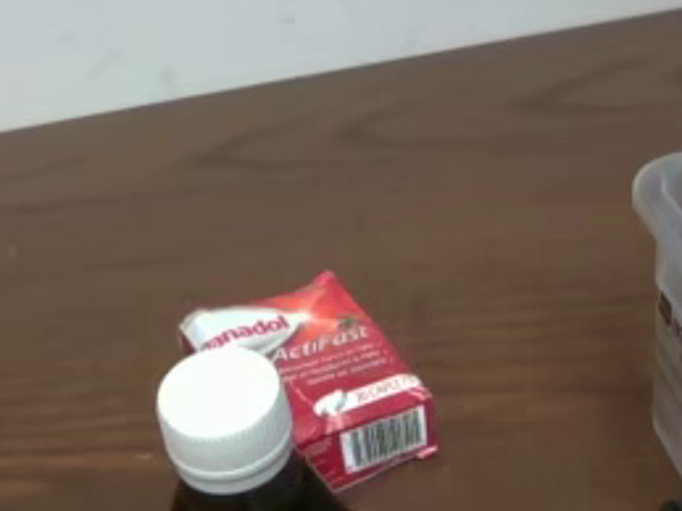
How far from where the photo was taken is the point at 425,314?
0.38 metres

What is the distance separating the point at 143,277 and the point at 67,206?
106mm

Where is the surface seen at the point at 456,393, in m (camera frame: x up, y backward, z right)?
(-0.054, -0.342, 0.043)

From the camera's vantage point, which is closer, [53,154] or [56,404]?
[56,404]

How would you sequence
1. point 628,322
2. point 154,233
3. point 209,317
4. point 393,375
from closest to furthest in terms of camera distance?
point 393,375, point 209,317, point 628,322, point 154,233

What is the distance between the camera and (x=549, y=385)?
0.34m

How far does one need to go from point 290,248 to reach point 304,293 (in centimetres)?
9.1

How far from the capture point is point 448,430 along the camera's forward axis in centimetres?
32.7

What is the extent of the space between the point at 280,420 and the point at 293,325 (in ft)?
0.44

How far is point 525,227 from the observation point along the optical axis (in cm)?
43.1

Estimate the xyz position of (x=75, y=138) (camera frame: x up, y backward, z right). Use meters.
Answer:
(0.082, -0.580, -0.187)

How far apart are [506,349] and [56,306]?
218mm

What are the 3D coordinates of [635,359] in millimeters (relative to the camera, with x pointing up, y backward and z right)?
(-40, -349, 112)

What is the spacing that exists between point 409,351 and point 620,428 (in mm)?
85

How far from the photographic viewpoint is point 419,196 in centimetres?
46.5

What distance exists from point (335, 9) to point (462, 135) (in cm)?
14.1

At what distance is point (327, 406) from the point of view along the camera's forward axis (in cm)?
29.6

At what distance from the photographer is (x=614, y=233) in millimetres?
419

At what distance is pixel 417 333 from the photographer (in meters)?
0.37

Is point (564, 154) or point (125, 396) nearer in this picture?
point (125, 396)

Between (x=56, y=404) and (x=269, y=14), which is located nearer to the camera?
(x=56, y=404)

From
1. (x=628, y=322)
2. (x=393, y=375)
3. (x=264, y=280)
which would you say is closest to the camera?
(x=393, y=375)

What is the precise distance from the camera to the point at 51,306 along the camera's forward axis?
41.9 cm
